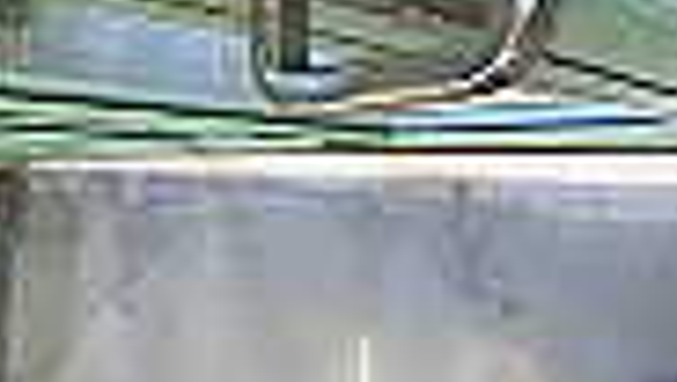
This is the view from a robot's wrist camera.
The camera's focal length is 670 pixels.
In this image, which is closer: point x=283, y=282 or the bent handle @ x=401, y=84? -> bent handle @ x=401, y=84
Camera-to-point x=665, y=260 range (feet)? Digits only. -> 3.8
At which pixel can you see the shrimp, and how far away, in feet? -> Not in frame
